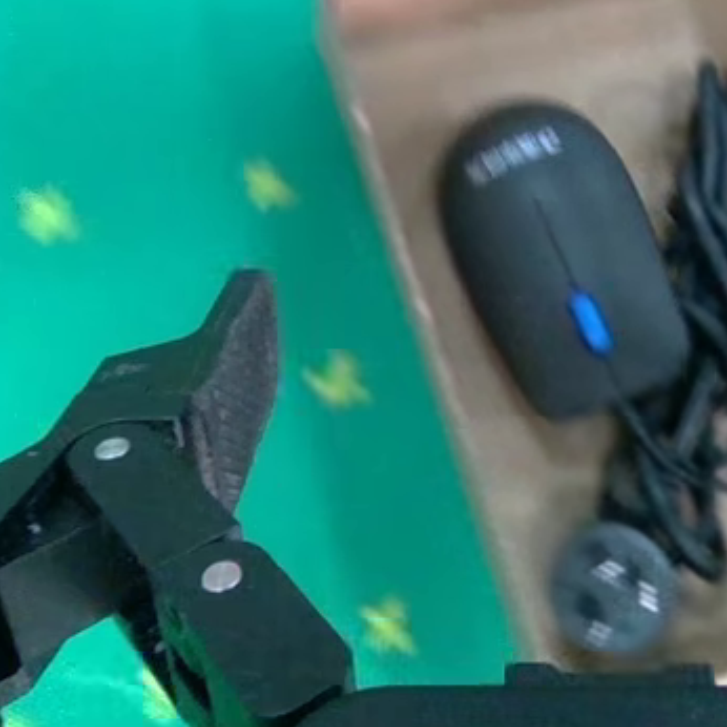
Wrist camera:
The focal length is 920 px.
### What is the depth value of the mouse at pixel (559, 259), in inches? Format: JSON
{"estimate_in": 11.7}

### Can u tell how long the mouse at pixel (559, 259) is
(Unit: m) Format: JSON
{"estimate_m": 0.107}

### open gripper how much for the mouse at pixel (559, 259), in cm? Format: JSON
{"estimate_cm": 6.6}

